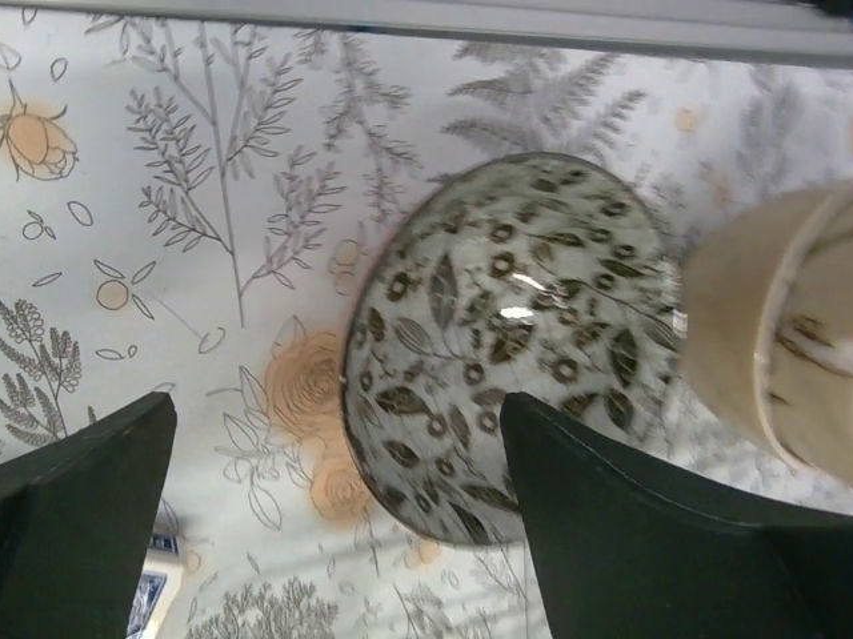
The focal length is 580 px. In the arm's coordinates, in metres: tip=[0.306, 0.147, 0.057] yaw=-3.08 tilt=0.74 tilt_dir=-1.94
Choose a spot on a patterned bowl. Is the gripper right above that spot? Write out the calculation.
Patterned bowl: pixel (521, 293)
Where the gripper would land: (287, 348)
Error right in the image ≈ 0.084 m
Error up in the image ≈ 0.017 m
Image right, in the arm's axes = (cos(yaw), sin(yaw)) = (cos(-3.08), sin(-3.08)) = (-0.998, -0.062)
Image up, in the arm's axes = (-sin(yaw), cos(yaw)) = (0.062, -0.998)
Move = error right * image right + error up * image up = 0.084 * (-0.998, -0.062) + 0.017 * (0.062, -0.998) = (-0.083, -0.022) m
New position = tip + move = (0.306, 0.147) + (-0.083, -0.022) = (0.223, 0.125) m
Length of the move = sqrt((-0.083)^2 + (-0.022)^2) = 0.086 m
Lined up (within 0.02 m)? 0.086 >= 0.02, so no
